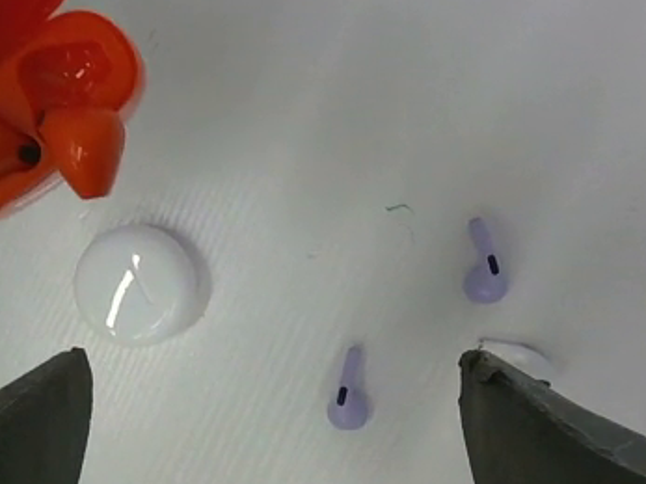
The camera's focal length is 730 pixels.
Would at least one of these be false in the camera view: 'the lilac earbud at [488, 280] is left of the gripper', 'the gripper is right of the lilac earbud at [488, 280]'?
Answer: yes
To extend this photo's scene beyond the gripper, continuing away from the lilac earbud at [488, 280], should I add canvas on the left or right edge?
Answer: left
